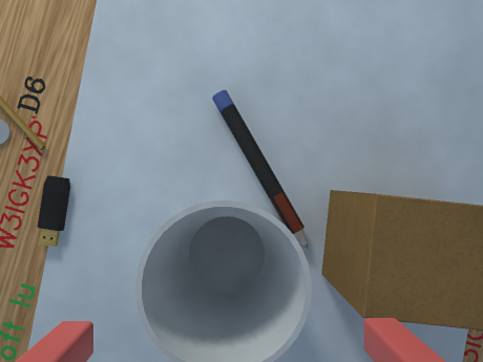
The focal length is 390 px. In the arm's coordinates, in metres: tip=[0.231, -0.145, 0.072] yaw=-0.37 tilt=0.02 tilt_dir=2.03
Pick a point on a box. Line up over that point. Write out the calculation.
Box: at (432, 260)
Spot straight below the gripper: (231, 264)
Offset right in the image ≈ 0.103 m
Offset up in the image ≈ 0.020 m
Image right, in the arm's axes = (cos(yaw), sin(yaw)) = (cos(-0.37), sin(-0.37)) = (0.932, -0.362)
Image up, in the arm's axes = (-sin(yaw), cos(yaw)) = (0.362, 0.932)
Move = offset right × image right + offset up × image up = 0.103 × (0.932, -0.362) + 0.020 × (0.362, 0.932) = (0.103, -0.019) m
New position = tip + move = (0.231, -0.145) + (0.103, -0.019) = (0.334, -0.164) m
Distance to move = √(0.103² + (-0.019)²) = 0.105 m
Already lined up (within 0.02 m)? 0.105 ≥ 0.02, so no
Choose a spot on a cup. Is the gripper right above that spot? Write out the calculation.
Cup: at (223, 289)
Spot straight below the gripper: (231, 264)
Offset right in the image ≈ -0.006 m
Offset up in the image ≈ -0.018 m
Image right, in the arm's axes = (cos(yaw), sin(yaw)) = (cos(-0.37), sin(-0.37)) = (0.932, -0.362)
Image up, in the arm's axes = (-sin(yaw), cos(yaw)) = (0.362, 0.932)
Move = offset right × image right + offset up × image up = -0.006 × (0.932, -0.362) + (-0.018) × (0.362, 0.932) = (-0.012, -0.015) m
New position = tip + move = (0.231, -0.145) + (-0.012, -0.015) = (0.219, -0.160) m
Distance to move = √((-0.012)² + (-0.015)²) = 0.019 m
Lined up (within 0.02 m)? 0.019 < 0.02, so yes
